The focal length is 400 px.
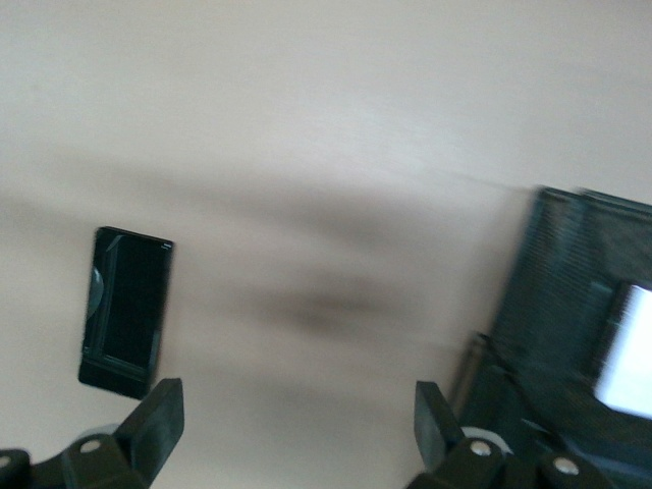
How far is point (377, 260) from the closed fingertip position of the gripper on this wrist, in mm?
193

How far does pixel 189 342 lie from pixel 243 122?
0.21 m

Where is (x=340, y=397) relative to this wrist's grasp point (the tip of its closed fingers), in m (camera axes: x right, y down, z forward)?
(0.022, 0.082, 0.205)

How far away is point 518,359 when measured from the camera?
0.903ft

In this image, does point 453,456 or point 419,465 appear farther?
point 419,465

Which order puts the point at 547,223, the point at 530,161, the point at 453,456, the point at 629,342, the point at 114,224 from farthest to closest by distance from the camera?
1. the point at 114,224
2. the point at 530,161
3. the point at 547,223
4. the point at 629,342
5. the point at 453,456

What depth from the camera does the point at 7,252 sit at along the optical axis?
1.215 ft

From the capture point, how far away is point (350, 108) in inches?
12.70

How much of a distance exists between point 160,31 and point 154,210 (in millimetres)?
150

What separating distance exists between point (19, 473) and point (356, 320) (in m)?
0.28

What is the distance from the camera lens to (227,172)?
340mm

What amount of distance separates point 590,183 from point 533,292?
0.11 m

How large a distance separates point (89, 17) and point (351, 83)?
227 millimetres

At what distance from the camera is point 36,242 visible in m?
0.37

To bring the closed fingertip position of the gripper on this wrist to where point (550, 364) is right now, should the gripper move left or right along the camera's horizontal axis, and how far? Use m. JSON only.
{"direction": "right", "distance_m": 0.144}

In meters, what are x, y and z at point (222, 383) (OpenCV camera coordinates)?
(-0.101, 0.132, 0.376)

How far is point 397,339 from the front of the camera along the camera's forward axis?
1.161 feet

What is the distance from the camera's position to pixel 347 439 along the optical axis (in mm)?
376

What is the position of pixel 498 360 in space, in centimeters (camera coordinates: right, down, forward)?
(13.3, 8.9, 30.6)

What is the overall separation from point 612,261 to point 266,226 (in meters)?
0.29

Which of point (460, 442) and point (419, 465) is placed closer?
point (460, 442)

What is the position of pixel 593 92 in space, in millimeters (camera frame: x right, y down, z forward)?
(207, -120, 305)

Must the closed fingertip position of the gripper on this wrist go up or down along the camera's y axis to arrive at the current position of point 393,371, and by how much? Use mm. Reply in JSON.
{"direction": "down", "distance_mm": 55}

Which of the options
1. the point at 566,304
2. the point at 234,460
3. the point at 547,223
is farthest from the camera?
the point at 234,460

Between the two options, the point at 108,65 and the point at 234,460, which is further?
the point at 234,460

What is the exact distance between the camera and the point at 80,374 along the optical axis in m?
0.39

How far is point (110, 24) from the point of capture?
0.33m
